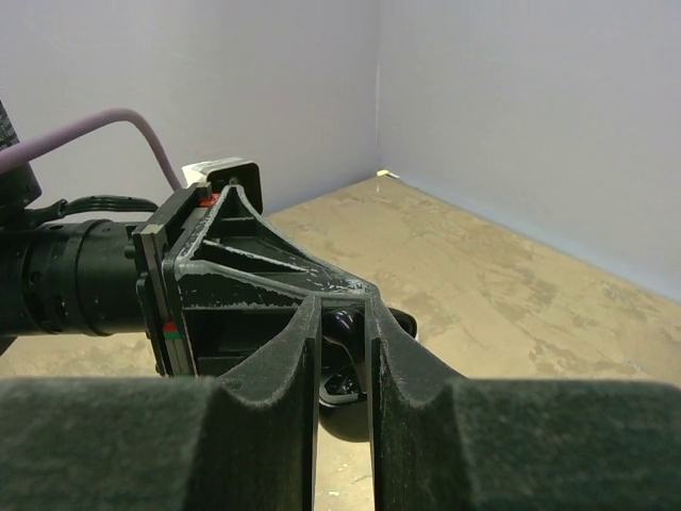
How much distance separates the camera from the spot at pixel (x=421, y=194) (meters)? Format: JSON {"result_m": 0.789}
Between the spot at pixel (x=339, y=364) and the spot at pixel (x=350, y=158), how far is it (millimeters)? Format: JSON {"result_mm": 743}
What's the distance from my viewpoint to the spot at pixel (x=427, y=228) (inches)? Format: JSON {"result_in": 26.7}
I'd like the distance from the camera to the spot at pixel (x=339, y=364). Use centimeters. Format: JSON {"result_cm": 16.1}
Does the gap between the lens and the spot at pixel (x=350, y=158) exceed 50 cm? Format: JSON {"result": true}
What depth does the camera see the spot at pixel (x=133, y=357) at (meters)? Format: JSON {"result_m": 0.467}
